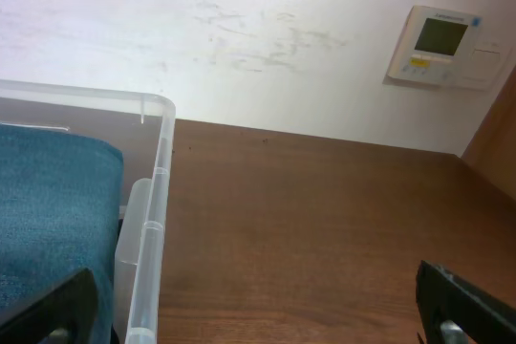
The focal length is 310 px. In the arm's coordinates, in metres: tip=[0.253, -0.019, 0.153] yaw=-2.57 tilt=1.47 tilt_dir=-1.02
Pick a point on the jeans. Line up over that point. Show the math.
Jeans: pixel (18, 202)
Where the gripper would land: below the picture
Error right in the picture ≈ -0.138 m
Error up in the picture ≈ 0.097 m
Picture right, in the arm's axes = (cos(yaw), sin(yaw)) = (cos(-2.57), sin(-2.57)) = (-0.841, -0.541)
Picture up, in the arm's axes = (-sin(yaw), cos(yaw)) = (0.541, -0.841)
Move = error right · picture right + error up · picture up = -0.138 · (-0.841, -0.541) + 0.097 · (0.541, -0.841) = (0.169, -0.007) m
Goal = tip + move = (0.253, -0.019) + (0.169, -0.007) = (0.422, -0.026) m
Distance to move = √(0.169² + (-0.007)²) = 0.169 m
Lined up before the move (within 0.02 m)? 0.169 ≥ 0.02, so no
